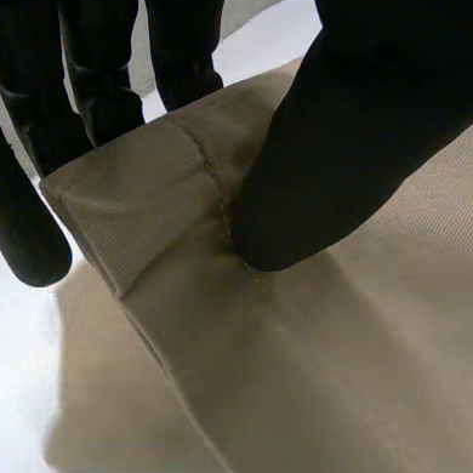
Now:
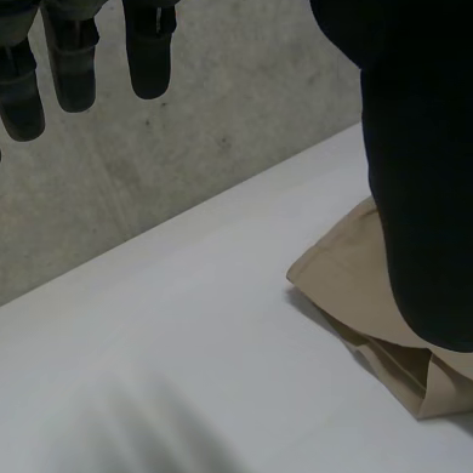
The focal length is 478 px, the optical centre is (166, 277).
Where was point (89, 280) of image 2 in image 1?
out of view
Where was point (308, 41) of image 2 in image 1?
out of view
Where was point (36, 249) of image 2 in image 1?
out of view
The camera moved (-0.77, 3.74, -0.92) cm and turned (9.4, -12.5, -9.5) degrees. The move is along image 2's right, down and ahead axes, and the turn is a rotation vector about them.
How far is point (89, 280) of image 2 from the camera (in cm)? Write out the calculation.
In image 1: out of view, so can't triangulate
Estimated depth: about 65.4 cm
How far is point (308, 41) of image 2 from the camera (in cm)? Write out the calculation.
In image 1: out of view, so can't triangulate
Estimated depth: about 81.2 cm
